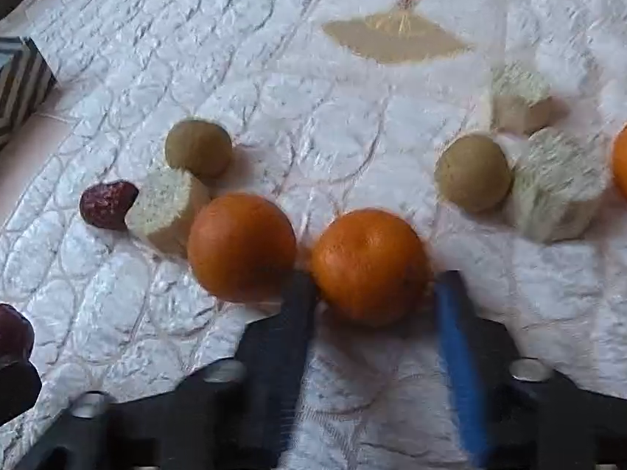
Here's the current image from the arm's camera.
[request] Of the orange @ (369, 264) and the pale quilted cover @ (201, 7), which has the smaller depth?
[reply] The orange is closest.
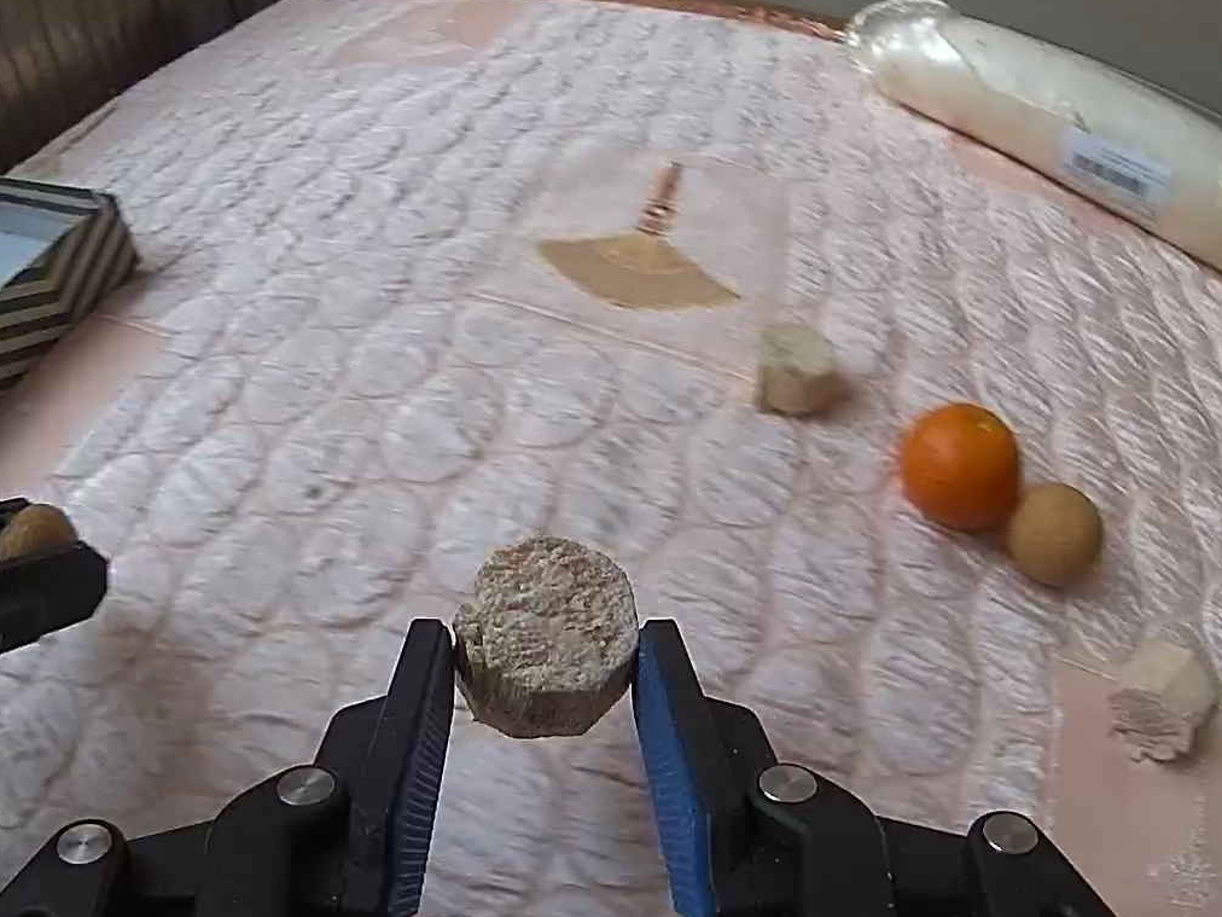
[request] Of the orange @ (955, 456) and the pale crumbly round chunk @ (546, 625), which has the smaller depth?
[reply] The pale crumbly round chunk is closest.
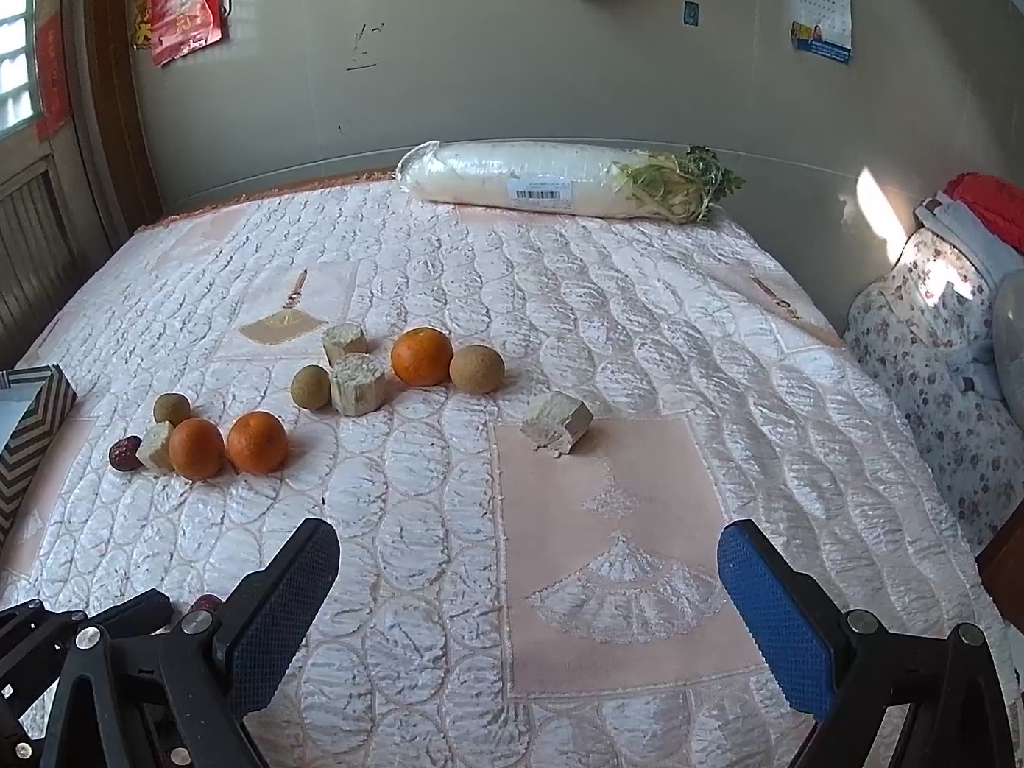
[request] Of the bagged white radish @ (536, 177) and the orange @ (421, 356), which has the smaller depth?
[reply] The orange is closest.
